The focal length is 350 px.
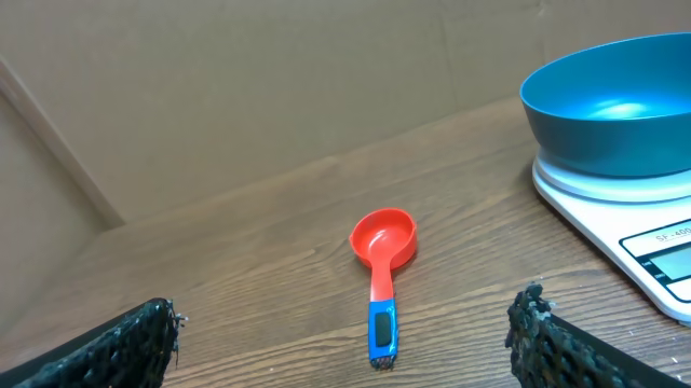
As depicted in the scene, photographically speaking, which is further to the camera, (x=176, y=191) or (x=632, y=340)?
(x=176, y=191)

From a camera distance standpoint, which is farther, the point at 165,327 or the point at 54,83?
the point at 54,83

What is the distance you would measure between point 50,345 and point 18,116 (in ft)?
1.255

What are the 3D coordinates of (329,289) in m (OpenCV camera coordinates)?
(-0.017, 0.093, 0.343)

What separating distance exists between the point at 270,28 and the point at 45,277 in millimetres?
536

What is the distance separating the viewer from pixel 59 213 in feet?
1.983

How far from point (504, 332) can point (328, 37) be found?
45.9 cm

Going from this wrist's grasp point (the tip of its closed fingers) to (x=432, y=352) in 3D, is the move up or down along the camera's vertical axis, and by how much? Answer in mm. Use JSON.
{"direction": "down", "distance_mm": 81}

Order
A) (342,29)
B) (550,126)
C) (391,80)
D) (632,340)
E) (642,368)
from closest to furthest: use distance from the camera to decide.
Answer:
1. (642,368)
2. (632,340)
3. (550,126)
4. (342,29)
5. (391,80)

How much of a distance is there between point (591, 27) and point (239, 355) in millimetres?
655

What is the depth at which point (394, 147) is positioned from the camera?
56.0 cm

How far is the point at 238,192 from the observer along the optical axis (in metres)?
0.619

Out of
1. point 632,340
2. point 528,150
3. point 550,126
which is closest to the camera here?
point 632,340

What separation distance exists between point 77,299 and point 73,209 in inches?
8.50

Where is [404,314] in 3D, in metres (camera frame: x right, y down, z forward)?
(0.048, 0.099, 0.290)

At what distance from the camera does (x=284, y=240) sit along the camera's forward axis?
0.442 meters

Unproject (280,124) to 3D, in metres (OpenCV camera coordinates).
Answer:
(-0.112, -0.118, 0.589)

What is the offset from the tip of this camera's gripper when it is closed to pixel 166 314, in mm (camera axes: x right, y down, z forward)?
(-47, -2, -3)

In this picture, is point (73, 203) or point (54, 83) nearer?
point (54, 83)

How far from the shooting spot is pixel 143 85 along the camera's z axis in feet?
1.807

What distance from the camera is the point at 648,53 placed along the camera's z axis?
0.328 metres

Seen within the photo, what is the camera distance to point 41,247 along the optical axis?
562mm

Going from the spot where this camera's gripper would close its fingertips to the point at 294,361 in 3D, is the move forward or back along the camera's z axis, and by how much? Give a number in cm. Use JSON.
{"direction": "forward", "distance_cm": 19.2}

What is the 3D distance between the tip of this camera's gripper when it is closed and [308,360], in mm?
215

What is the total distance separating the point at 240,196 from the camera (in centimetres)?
60.3

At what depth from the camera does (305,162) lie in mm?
623

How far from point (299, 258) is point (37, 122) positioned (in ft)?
1.726
